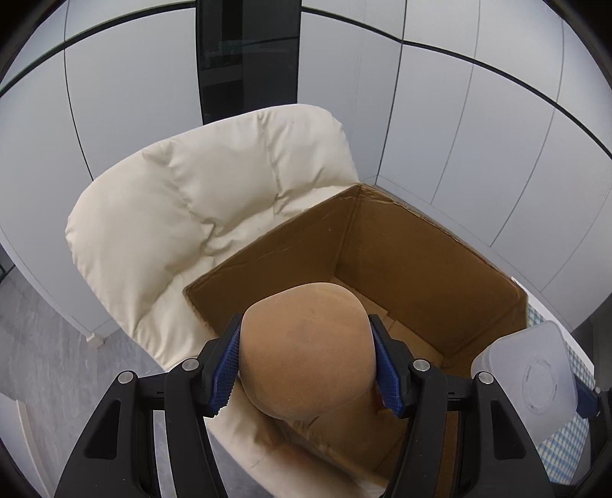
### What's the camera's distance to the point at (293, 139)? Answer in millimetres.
About 372 mm.

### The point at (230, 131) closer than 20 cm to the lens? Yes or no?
no

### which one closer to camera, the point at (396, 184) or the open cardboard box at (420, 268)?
The open cardboard box at (420, 268).

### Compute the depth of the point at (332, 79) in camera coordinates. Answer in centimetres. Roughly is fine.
77 cm, roughly.

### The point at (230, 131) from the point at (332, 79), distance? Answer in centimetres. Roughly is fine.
~76 cm

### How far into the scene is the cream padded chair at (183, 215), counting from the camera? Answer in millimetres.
Depth: 282 mm.

